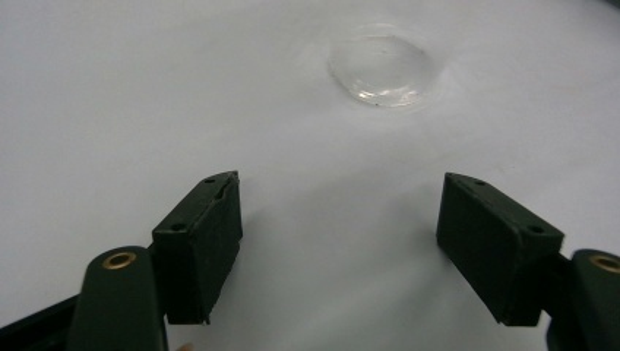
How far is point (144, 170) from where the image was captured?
0.121 m

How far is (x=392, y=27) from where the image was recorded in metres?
0.164

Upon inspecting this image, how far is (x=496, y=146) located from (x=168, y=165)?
130 millimetres

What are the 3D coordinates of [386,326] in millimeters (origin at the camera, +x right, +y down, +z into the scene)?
(23, 45, 94)

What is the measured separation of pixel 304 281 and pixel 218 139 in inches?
2.58

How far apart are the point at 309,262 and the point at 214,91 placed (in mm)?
87

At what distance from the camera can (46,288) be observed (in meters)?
0.099

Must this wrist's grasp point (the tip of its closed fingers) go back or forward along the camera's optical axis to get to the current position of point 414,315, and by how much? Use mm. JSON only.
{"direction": "back", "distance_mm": 18}

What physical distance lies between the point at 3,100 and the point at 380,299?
0.176 m

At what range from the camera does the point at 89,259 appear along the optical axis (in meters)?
0.104

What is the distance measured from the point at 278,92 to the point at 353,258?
79 mm

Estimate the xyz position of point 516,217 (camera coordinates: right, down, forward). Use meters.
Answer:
(0.042, 0.008, 0.065)

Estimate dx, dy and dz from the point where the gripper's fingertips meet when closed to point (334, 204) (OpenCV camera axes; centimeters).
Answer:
(-0.1, 0.3, 0.1)

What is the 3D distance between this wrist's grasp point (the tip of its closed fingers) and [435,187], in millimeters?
37

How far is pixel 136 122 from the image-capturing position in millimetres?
132

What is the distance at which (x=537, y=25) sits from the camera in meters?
0.166

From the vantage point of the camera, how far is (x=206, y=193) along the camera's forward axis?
0.257 ft

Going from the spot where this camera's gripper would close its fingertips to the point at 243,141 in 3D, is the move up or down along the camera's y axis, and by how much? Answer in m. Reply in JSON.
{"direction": "up", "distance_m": 0.021}

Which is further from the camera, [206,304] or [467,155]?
[467,155]

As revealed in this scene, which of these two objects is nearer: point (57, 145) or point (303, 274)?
point (303, 274)

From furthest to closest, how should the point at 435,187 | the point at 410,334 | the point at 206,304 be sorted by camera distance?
1. the point at 435,187
2. the point at 410,334
3. the point at 206,304

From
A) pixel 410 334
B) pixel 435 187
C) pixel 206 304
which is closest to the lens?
pixel 206 304

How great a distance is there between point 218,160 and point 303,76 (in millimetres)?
56

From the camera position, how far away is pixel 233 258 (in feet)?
0.288

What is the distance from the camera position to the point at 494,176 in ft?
0.394

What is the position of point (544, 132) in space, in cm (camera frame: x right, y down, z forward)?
(9.7, -1.8, 13.1)

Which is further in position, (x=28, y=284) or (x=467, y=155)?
(x=467, y=155)
